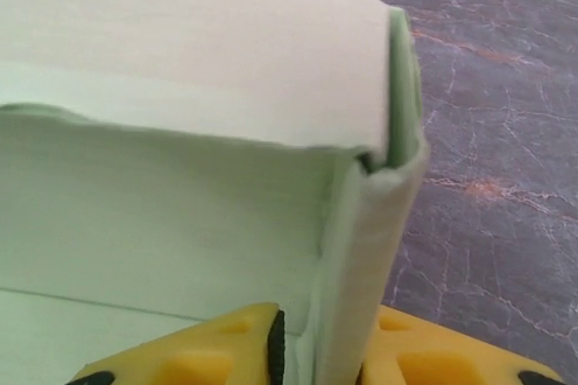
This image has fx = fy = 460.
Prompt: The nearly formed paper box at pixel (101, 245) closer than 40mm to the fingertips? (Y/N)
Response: N

